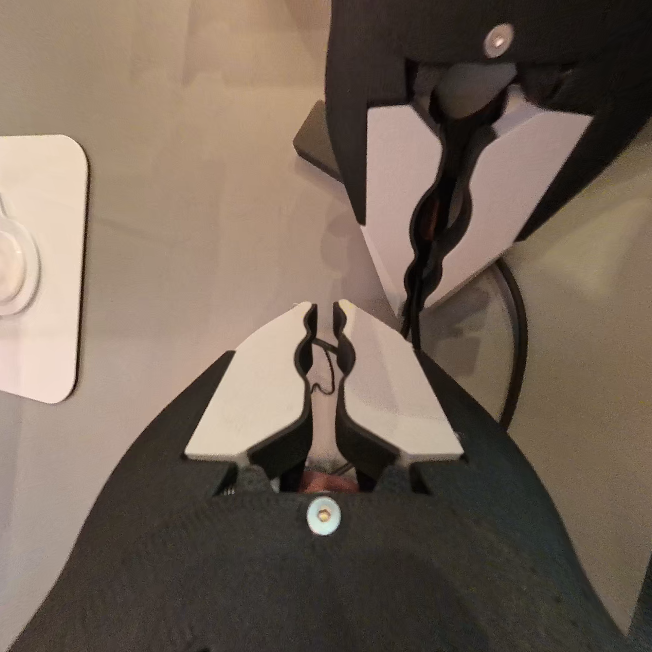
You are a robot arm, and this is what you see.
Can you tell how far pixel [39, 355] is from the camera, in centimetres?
24.2cm.
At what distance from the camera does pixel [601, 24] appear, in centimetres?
6.2cm.
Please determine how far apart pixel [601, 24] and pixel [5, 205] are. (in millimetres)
393mm.
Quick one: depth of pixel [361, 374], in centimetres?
8.4cm.
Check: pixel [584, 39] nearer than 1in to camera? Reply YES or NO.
NO.
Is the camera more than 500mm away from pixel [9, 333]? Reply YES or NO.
NO.
